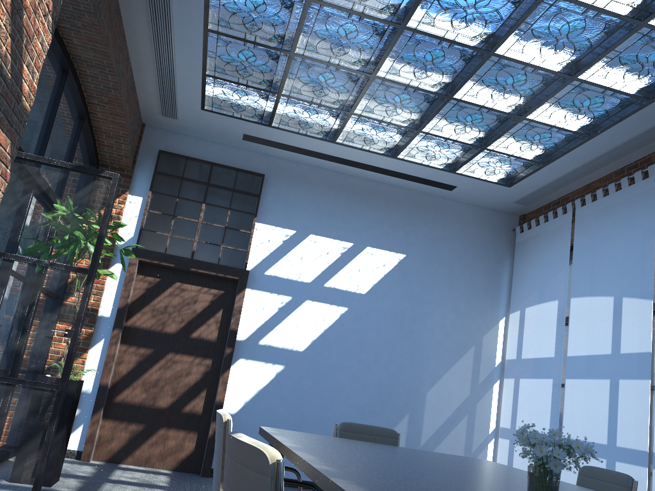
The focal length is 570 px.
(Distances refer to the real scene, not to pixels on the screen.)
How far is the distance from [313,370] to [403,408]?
1.26m

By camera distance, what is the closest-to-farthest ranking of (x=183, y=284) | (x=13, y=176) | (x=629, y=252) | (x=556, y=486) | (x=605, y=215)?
(x=556, y=486), (x=13, y=176), (x=629, y=252), (x=605, y=215), (x=183, y=284)

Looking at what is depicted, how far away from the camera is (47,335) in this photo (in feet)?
13.1

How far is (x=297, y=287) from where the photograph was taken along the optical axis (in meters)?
7.13

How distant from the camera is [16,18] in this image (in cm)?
280

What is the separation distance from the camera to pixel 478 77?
5.00m

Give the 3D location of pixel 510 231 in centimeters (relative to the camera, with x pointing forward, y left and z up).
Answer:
(798, -258, 51)

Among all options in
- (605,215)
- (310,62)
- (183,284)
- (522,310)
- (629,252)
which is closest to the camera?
(310,62)

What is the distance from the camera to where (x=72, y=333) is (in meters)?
3.98

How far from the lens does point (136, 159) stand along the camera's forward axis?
22.8 feet

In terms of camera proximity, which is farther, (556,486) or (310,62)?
(310,62)

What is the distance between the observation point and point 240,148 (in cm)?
728

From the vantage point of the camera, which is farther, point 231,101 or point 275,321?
point 275,321

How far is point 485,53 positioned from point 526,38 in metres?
0.35

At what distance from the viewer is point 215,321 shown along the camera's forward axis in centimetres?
689

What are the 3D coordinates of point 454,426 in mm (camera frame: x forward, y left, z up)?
(7272, -1629, -2028)

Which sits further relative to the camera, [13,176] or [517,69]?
[517,69]

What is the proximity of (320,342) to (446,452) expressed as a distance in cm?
213

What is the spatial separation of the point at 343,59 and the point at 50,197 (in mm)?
2716

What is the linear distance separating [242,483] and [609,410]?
4.86m

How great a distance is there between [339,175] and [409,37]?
120 inches

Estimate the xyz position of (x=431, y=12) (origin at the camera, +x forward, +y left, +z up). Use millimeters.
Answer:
(4291, -787, 1936)

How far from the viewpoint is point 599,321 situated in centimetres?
586
